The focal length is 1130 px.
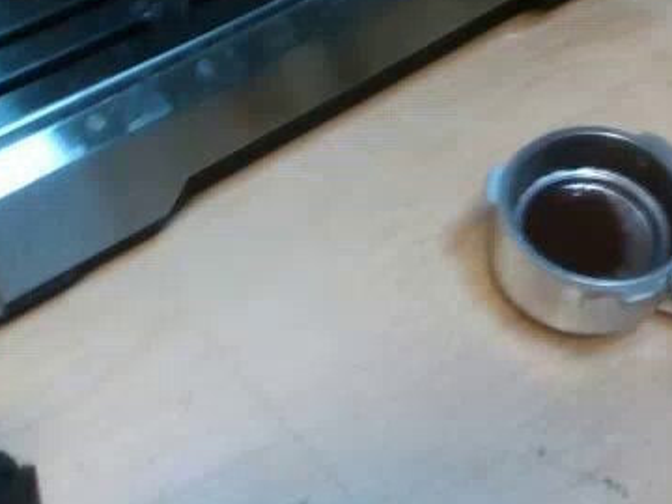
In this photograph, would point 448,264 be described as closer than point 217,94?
No

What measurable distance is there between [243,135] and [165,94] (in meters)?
0.032

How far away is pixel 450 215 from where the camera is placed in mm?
376

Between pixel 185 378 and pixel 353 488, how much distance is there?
0.059 m

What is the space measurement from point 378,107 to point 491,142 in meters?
0.042

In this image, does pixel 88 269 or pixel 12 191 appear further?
pixel 88 269

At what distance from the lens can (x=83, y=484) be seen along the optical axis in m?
0.314

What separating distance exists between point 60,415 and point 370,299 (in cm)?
9.9

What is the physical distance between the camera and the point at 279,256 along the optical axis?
0.361 meters

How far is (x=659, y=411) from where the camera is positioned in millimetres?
342

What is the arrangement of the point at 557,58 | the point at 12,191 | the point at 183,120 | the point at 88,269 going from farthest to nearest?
the point at 557,58 → the point at 88,269 → the point at 183,120 → the point at 12,191

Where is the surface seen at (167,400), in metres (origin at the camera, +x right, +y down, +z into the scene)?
(-0.049, 0.043, 0.330)

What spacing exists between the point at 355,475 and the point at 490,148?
0.132 meters

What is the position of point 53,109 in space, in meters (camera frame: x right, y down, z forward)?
(-0.077, -0.039, 0.314)

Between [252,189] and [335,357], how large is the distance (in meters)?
0.067

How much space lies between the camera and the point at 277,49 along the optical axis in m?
0.340

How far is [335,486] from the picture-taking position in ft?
1.049

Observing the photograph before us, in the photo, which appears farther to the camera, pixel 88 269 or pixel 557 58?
pixel 557 58

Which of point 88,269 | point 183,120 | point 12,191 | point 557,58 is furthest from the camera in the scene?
point 557,58

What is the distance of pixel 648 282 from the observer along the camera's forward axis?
0.318m

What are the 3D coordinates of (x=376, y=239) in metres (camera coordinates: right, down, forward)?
(0.013, -0.004, 0.368)

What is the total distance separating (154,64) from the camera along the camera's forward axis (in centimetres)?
32.8

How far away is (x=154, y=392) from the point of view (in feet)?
1.086
